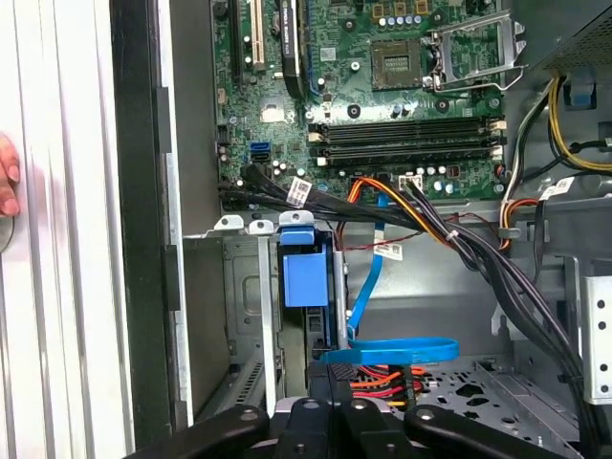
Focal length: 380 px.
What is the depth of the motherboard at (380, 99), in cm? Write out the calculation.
True size ≈ 24.6 cm
Edges: (216, 99), (502, 99)
Size in pixels = 502 - 216 = 286 px
Depth = focal length · true size / size in pixels = 380 · 24.6 / 286 = 32.7 cm
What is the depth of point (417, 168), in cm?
31.4
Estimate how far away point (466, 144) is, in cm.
31.3
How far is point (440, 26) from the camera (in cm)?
32.1
